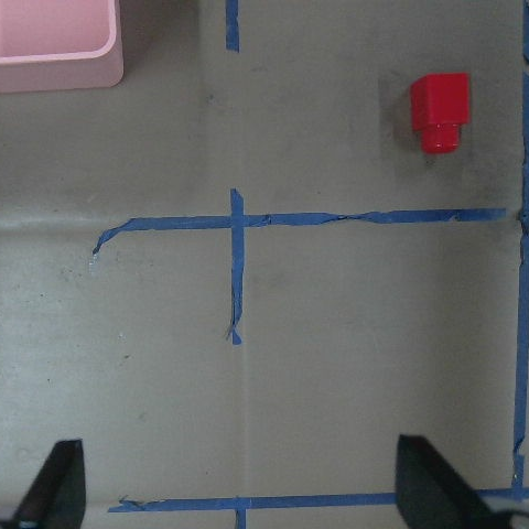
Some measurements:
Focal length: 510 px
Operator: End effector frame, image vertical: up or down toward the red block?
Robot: Up
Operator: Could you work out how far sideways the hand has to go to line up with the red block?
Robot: Right 164mm
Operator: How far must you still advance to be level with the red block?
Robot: 238mm
